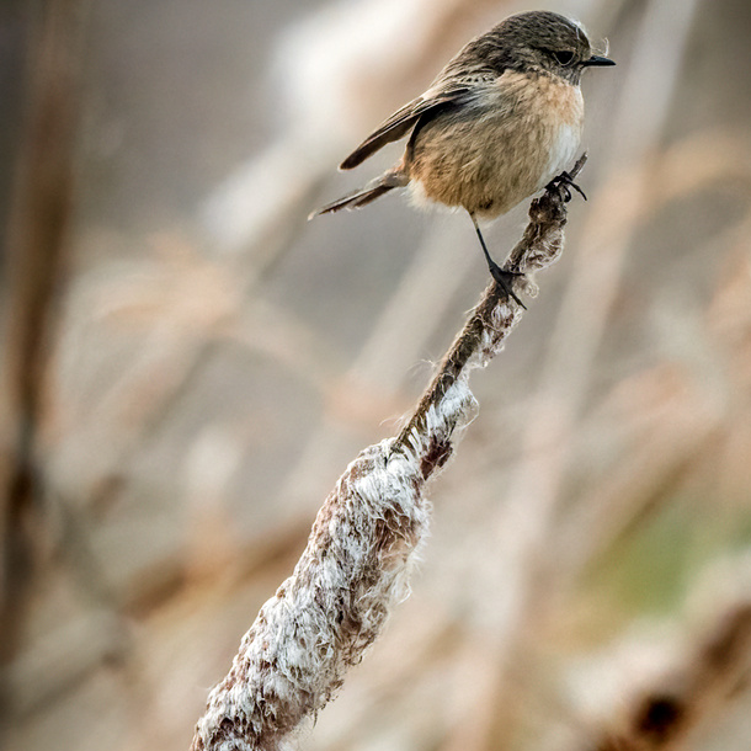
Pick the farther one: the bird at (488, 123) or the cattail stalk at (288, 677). The bird.
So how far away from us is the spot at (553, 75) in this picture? 43.4 cm.
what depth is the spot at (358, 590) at 34.6 cm.
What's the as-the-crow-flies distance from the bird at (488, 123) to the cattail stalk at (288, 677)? 21.2 cm.
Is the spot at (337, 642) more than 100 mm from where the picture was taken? Yes.
